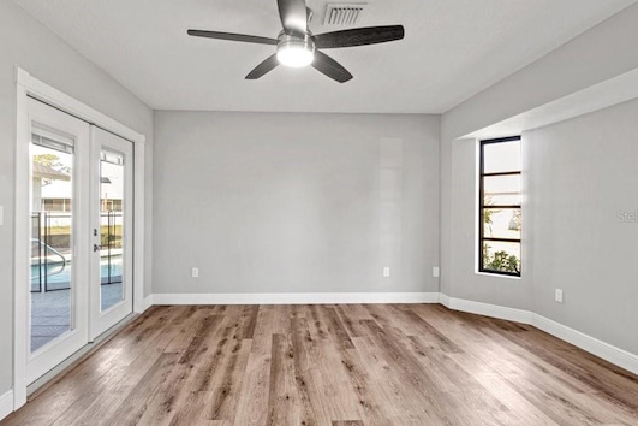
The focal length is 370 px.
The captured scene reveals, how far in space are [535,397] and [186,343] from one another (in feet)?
9.45

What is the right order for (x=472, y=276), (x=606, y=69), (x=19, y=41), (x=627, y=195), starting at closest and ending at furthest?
(x=19, y=41)
(x=606, y=69)
(x=627, y=195)
(x=472, y=276)

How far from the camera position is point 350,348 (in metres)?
3.43

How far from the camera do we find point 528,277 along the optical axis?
4.36m

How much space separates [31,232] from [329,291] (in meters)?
3.48

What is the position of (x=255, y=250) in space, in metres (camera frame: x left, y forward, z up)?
(0.88, 4.93, -0.52)

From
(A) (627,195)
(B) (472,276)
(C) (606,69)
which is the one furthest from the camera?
(B) (472,276)

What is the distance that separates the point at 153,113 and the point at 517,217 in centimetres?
478

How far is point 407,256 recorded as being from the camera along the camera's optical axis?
5.18 metres

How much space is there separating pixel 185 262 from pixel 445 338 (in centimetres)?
330

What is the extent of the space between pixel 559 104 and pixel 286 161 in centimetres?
303

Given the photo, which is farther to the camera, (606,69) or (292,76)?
(292,76)

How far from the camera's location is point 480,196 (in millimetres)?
4796

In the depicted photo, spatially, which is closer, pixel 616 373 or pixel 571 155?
pixel 616 373

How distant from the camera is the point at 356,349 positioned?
11.2ft

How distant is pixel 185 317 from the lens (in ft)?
14.1

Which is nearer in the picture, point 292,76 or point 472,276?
point 292,76

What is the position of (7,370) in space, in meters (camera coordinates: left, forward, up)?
(1.97, 2.17, -0.99)

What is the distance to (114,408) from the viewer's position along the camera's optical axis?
2.27 m

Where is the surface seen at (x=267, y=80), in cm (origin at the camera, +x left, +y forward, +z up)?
(54, 375, 137)

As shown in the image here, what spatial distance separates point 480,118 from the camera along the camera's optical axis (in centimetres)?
431

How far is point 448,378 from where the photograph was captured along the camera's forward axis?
2880 mm

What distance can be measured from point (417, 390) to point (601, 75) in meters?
2.62
